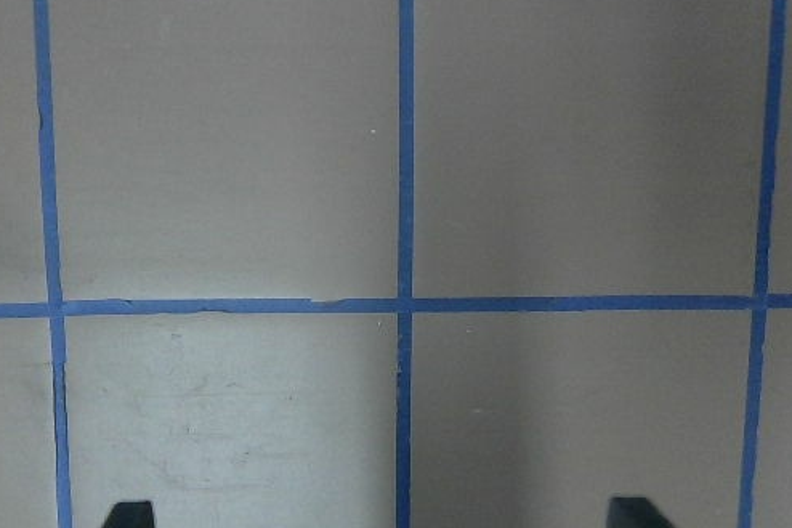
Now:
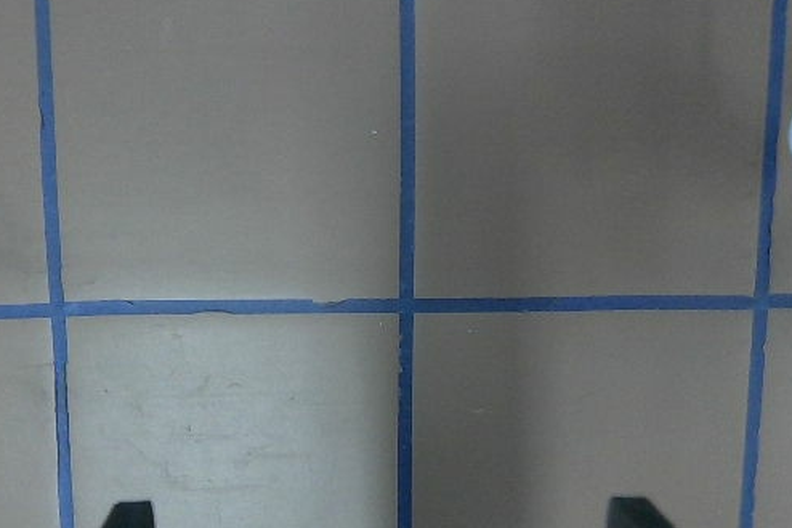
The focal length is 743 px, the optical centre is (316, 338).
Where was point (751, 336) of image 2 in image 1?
[749, 336]
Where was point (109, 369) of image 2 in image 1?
[108, 369]
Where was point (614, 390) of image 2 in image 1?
[613, 390]
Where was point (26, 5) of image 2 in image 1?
[24, 4]
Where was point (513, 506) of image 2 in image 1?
[512, 506]
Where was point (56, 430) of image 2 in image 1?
[55, 430]
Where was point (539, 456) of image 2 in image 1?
[538, 456]
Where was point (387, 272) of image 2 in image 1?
[385, 271]
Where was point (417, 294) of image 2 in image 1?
[416, 294]
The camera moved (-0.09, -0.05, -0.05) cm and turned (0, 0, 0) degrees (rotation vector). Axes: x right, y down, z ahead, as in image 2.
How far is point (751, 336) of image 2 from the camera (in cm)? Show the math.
Same point in image 1: (749, 336)
Lens distortion: small
Corrected for the turn = (749, 336) rotated by (0, 0, 0) degrees = (749, 336)
Disparity in x = 749 − 751 = -2 px, too small to triangulate
Depth by eye ≈ 50.6 cm
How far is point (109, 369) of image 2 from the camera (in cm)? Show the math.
Same point in image 1: (108, 369)
Lens distortion: small
Corrected for the turn = (108, 369) rotated by (0, 0, 0) degrees = (108, 369)
Disparity in x = 108 − 109 = -1 px, too small to triangulate
Depth by eye ≈ 51.4 cm
